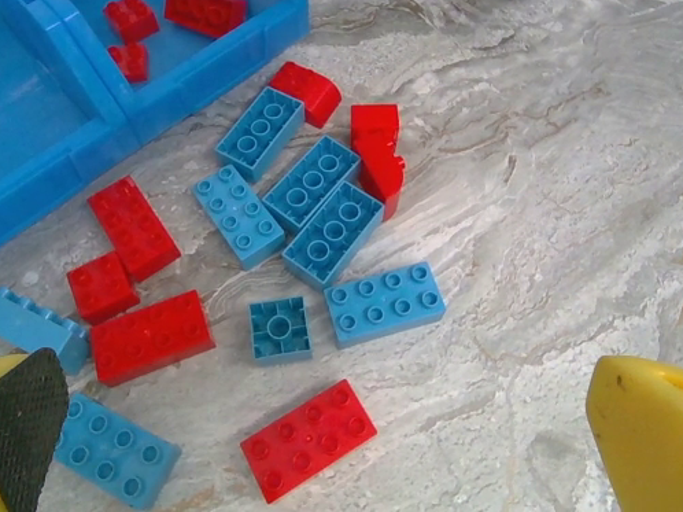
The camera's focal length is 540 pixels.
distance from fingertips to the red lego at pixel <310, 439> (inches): 7.9
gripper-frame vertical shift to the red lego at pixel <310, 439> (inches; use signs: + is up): -6.4
